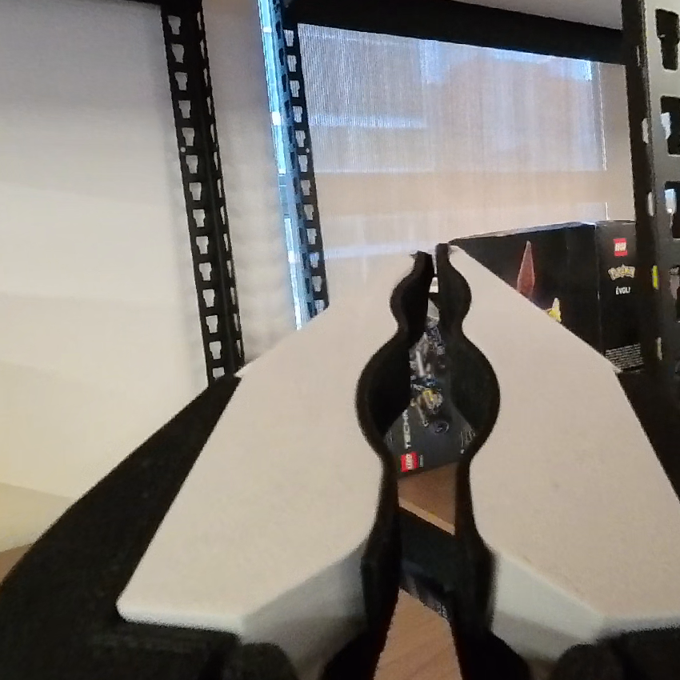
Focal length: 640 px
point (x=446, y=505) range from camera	63 cm
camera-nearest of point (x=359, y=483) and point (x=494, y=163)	point (x=359, y=483)
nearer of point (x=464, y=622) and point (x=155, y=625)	point (x=155, y=625)
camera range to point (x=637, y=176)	22 cm
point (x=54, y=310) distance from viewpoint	72 cm
